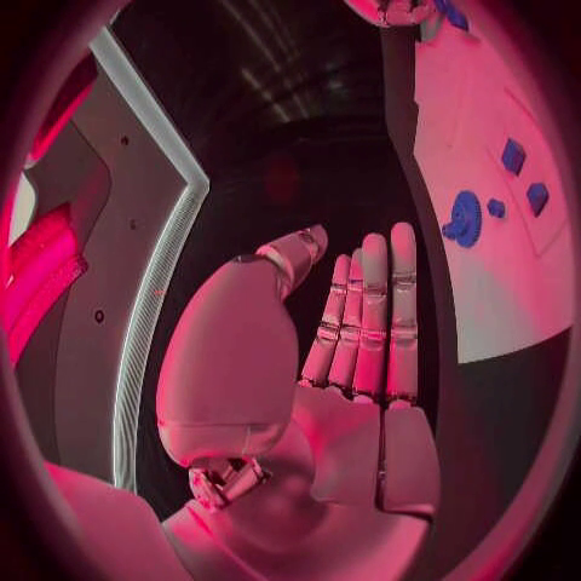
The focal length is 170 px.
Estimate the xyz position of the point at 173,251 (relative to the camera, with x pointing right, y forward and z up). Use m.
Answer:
(-1.080, 1.256, 0.292)

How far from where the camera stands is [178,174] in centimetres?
128.3

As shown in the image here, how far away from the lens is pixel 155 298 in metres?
1.14

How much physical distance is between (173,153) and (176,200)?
0.42 m

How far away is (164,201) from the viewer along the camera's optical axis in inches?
46.95

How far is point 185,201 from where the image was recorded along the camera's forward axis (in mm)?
1334

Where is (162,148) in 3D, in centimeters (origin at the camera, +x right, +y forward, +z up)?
(-126.0, 107.0, 111.5)

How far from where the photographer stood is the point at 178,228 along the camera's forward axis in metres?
1.29

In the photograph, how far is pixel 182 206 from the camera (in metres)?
1.31

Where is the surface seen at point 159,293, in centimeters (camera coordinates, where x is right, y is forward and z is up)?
(-115.8, 115.7, -1.7)

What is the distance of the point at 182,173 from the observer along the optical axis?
131.1 centimetres

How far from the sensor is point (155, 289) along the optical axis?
1.14 meters

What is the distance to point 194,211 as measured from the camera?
138.8 centimetres
